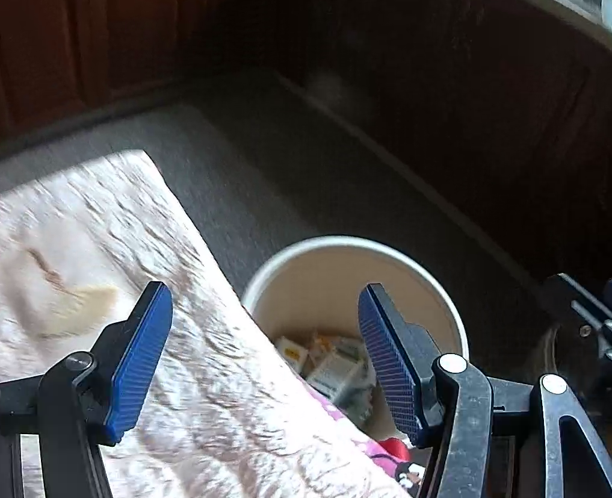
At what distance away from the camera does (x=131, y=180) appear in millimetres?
331

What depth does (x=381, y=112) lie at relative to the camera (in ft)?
3.935

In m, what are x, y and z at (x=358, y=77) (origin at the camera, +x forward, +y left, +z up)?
(1.203, -0.196, 0.592)

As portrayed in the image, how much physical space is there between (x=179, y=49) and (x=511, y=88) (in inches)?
43.63

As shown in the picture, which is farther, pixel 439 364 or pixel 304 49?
pixel 304 49

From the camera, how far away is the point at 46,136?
3.324 feet

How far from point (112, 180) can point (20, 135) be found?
1.024 meters

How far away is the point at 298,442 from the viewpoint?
0.222 m

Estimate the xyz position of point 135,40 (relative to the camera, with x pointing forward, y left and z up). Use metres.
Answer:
(1.013, 0.564, 0.694)

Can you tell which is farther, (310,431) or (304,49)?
(304,49)

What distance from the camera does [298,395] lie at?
24.9cm

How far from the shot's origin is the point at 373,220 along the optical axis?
3.766ft

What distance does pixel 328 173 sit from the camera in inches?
49.38

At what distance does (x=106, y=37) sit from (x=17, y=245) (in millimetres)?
1016

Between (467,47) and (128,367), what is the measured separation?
1096 mm

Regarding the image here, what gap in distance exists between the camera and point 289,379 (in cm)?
25.7

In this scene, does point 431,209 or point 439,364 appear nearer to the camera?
point 439,364
